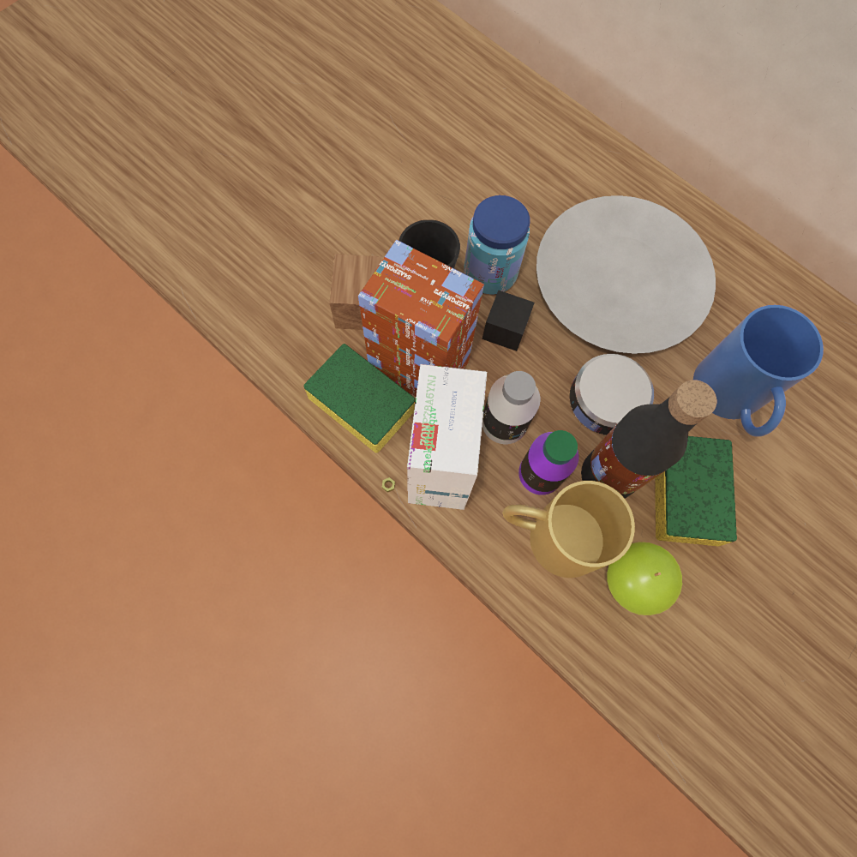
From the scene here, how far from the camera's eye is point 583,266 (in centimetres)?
78.9

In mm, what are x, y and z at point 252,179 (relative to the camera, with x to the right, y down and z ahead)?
(-218, -308, 821)

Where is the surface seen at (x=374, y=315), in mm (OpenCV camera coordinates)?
(-49, -102, 602)

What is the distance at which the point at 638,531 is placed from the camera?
696 mm

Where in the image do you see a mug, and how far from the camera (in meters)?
(772, 350), 0.714 meters

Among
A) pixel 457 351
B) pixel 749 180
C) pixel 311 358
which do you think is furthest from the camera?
pixel 749 180

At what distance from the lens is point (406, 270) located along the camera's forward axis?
591mm

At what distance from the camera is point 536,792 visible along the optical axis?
139.7 centimetres

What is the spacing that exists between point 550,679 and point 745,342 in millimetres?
987

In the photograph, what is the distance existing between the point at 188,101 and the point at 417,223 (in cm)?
38.9

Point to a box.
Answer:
[446, 436]

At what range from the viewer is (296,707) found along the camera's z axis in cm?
143.6

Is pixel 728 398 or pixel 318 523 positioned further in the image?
pixel 318 523

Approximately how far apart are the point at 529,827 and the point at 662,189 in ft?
4.110

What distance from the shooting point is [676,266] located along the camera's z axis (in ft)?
2.588

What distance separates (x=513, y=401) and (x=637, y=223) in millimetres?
330

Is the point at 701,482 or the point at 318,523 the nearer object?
the point at 701,482

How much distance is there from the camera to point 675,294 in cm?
77.9

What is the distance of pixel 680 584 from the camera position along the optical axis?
62.7 centimetres
